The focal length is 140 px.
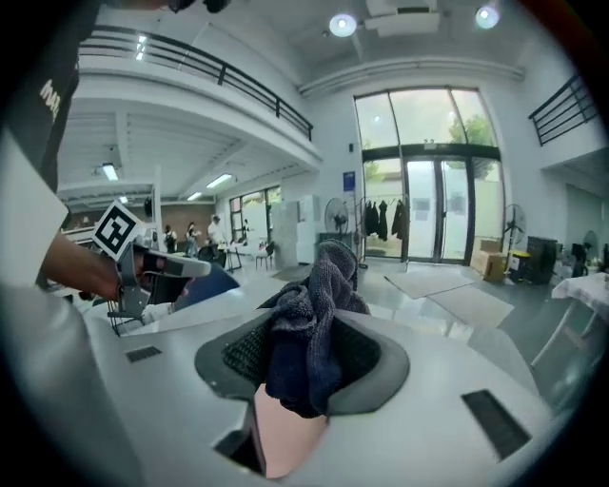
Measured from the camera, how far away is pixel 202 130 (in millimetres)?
1673

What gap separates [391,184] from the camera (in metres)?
2.892

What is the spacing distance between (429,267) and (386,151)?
2.790 meters

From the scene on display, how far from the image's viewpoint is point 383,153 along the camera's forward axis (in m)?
2.844

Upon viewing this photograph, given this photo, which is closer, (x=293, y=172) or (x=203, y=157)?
(x=203, y=157)

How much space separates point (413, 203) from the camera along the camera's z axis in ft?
8.956

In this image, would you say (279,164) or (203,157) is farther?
(279,164)

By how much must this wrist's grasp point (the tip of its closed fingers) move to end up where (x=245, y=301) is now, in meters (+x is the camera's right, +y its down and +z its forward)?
(-0.254, 0.224, 0.493)

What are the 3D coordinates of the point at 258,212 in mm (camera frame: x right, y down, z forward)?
(-1676, -1042, 5281)

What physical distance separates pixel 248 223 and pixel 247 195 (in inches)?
43.86

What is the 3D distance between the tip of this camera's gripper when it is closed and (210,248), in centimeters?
178.7

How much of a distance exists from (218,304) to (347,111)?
4556 mm

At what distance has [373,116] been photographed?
2740mm

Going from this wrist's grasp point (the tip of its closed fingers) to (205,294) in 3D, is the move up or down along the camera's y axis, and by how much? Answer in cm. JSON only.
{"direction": "down", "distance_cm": 29.2}

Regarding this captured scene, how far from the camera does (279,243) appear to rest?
4025mm

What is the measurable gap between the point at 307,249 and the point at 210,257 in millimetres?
2311

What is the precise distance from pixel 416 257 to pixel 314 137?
157.91 inches

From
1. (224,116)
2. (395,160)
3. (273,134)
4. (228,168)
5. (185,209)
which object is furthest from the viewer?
(185,209)

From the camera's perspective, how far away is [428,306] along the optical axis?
1.364 metres

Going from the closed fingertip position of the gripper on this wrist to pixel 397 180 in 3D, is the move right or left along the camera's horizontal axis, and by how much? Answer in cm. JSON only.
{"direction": "right", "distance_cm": 217.4}

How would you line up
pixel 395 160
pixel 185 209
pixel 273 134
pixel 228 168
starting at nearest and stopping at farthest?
pixel 273 134
pixel 395 160
pixel 228 168
pixel 185 209

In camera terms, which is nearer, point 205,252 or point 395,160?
point 205,252

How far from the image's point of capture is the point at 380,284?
2.128 meters

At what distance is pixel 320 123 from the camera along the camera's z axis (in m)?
3.291

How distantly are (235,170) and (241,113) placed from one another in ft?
7.898

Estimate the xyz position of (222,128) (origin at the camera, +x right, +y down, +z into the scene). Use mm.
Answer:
(-1059, -1467, 1471)

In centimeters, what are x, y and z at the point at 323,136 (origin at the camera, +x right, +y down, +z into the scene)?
(54.4, -275.6, 333.0)
